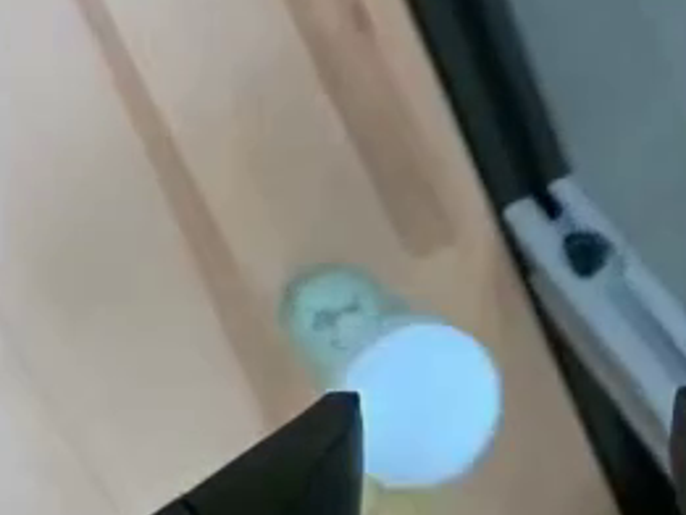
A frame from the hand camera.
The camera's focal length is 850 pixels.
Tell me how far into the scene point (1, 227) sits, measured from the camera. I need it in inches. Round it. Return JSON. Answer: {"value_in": 7}
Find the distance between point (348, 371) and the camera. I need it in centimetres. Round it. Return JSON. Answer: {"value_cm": 12}
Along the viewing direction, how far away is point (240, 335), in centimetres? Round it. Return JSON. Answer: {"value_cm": 18}
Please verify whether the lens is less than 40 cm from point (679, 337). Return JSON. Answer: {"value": true}
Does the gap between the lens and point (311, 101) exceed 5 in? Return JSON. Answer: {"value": true}
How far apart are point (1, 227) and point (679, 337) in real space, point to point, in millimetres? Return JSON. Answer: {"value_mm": 134}
